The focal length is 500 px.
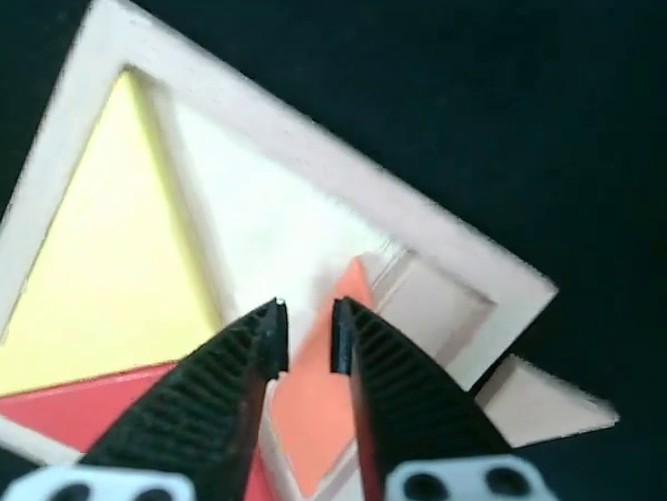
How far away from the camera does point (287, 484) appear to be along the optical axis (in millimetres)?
152

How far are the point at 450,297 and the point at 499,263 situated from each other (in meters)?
0.02

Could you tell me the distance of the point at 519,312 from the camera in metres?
0.12

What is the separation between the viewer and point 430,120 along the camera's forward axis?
0.378ft

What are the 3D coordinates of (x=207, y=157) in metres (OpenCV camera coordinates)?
(-0.029, -0.022, 0.117)

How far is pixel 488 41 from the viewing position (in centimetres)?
10.9

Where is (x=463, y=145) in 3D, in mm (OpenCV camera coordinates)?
(30, -24, 117)

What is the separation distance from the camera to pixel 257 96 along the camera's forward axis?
10.7cm

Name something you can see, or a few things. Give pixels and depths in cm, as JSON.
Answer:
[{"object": "orange triangle", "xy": [306, 435], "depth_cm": 14.5}, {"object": "tray", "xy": [306, 149], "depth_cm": 11.1}]

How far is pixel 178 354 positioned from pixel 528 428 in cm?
9.4

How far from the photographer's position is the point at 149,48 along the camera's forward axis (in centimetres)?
10.4

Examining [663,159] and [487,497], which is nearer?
[487,497]

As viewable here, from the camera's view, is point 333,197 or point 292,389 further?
point 292,389

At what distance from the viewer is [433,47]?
109 mm

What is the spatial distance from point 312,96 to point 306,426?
0.09 meters

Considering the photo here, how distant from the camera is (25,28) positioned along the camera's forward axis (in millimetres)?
107

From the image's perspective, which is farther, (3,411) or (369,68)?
(3,411)

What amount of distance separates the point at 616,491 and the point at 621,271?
75 mm
